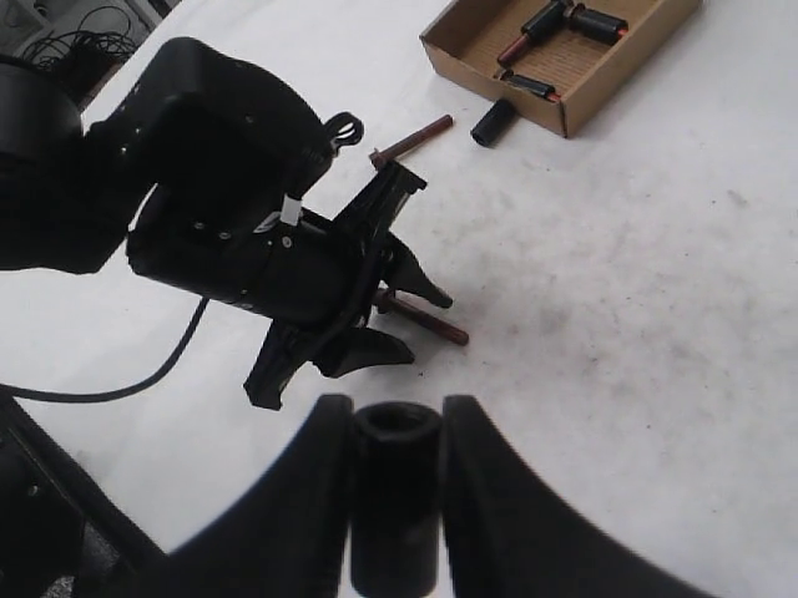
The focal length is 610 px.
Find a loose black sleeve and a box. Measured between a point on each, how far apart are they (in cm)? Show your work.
Loose black sleeve: at (495, 121), depth ≈ 46.6 cm
Box: at (624, 64), depth ≈ 43.7 cm
Offset across the image ≈ 9.3 cm
Depth offset = 46.6 - 43.7 = 2.9 cm
Total distance = √(offset across the image² + depth offset²) = √(9.3² + 2.9²) = 9.7 cm
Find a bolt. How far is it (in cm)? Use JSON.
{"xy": [443, 327], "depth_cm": 40.6}
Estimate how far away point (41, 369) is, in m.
0.539
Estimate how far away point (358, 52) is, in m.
0.592
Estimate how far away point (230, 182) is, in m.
0.248
